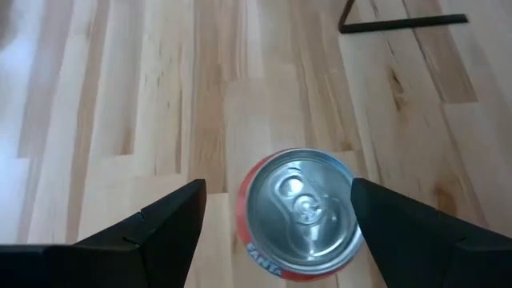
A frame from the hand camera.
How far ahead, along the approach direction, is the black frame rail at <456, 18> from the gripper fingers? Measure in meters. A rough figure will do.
Around 0.24 m forward.

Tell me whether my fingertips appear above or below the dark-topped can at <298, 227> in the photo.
In the photo, the fingertips are above the dark-topped can at <298, 227>.

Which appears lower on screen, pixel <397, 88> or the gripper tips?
In the photo, the gripper tips appear lower than pixel <397, 88>.

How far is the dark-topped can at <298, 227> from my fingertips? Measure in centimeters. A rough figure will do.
Looks like 2 cm.

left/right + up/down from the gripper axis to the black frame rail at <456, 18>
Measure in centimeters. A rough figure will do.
To line the gripper up with the black frame rail at <456, 18> in its own frame, it should move 22 cm right and 9 cm up.

